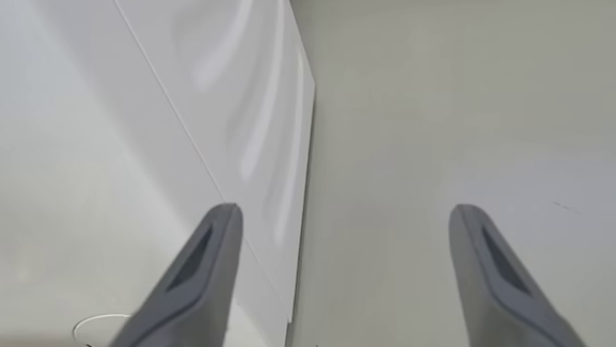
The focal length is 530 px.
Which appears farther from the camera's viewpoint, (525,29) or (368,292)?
(525,29)

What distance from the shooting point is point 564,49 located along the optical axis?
0.633 m

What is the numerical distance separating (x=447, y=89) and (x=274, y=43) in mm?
241

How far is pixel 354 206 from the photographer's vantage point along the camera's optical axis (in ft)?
1.834

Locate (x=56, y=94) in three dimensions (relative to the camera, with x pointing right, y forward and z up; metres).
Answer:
(-0.115, 0.241, 0.036)

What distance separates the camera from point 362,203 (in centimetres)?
56.0

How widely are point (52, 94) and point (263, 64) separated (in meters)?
0.258

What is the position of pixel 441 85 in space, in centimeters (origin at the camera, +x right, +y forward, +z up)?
(16.9, 64.9, 11.0)

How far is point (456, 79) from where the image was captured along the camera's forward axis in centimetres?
64.9

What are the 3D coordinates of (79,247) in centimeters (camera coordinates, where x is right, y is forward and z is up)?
(-13.9, 33.1, -4.5)

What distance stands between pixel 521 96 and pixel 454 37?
0.514ft

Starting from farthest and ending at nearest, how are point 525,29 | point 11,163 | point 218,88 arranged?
1. point 525,29
2. point 218,88
3. point 11,163

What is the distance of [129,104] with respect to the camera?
0.262m

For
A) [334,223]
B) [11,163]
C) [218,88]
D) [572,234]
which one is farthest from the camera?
[334,223]

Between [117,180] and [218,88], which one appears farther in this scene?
[218,88]

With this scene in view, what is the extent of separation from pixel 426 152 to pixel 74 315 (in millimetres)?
378

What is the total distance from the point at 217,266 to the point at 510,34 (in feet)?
2.246

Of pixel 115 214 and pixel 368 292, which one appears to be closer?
pixel 115 214

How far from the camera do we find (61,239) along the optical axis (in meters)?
0.327

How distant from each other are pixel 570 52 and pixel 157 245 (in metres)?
0.547

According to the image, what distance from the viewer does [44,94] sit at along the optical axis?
242mm

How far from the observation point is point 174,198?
0.298m

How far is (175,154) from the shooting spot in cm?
30.4
